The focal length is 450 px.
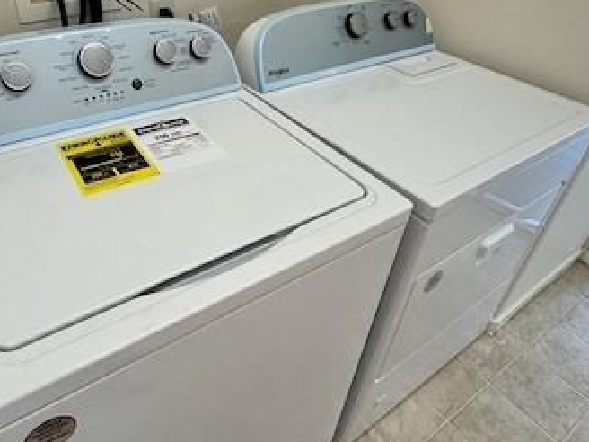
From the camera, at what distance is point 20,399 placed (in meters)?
0.50

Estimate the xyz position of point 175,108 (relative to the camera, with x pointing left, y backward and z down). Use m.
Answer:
(0.29, -1.02, -0.27)

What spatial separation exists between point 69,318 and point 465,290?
108cm

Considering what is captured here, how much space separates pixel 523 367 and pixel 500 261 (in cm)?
71

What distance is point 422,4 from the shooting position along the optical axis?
165 centimetres

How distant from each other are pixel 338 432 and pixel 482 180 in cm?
94

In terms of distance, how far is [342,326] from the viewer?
960 millimetres

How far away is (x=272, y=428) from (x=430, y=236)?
54 cm

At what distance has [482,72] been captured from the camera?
1.49 m

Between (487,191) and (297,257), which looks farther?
(487,191)

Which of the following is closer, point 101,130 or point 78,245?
point 78,245

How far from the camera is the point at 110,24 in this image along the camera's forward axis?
91 cm

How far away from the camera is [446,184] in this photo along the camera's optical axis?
937mm

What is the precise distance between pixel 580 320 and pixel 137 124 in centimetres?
201

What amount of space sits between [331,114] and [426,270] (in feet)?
1.38

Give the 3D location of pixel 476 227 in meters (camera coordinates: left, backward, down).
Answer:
(-0.40, -1.10, 0.00)

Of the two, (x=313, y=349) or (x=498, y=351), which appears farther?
(x=498, y=351)

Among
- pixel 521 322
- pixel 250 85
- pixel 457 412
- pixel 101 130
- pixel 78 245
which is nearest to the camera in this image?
pixel 78 245

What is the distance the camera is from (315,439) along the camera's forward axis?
1.31 metres

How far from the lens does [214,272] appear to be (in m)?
0.68

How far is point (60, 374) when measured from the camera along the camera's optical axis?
52 cm

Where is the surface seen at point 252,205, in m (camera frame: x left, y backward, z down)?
(0.08, -0.78, -0.03)

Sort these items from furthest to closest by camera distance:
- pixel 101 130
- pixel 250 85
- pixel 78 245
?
pixel 250 85, pixel 101 130, pixel 78 245
